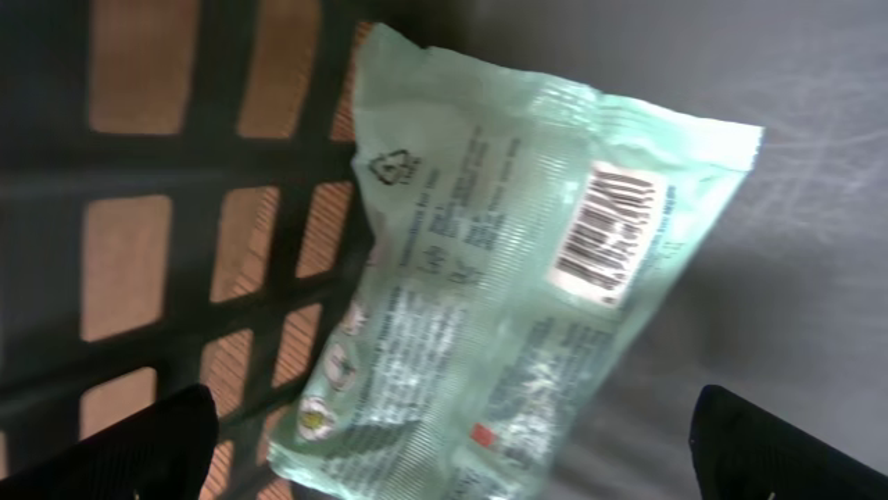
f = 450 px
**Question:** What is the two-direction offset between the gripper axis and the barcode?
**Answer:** right by 3.5 cm and up by 3.7 cm

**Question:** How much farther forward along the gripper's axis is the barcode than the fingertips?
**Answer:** approx. 1.4 cm

